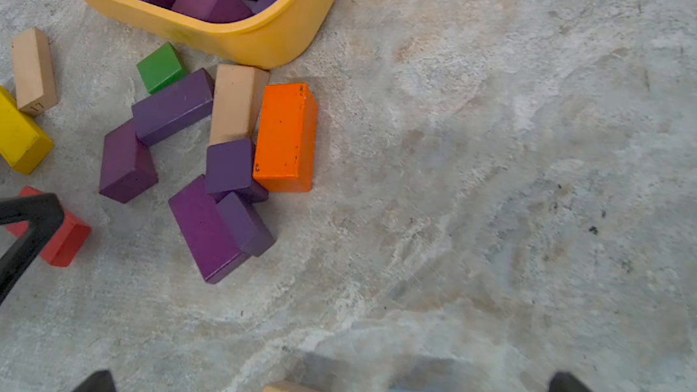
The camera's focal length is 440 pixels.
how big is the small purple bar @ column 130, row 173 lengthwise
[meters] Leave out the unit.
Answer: 0.054
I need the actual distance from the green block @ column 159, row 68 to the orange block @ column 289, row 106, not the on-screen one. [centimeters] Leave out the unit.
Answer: 12.9
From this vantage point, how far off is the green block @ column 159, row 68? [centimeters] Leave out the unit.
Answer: 34.9
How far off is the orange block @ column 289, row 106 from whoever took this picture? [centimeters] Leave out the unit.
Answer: 29.0
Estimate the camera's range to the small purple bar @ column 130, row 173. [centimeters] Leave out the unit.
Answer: 31.1
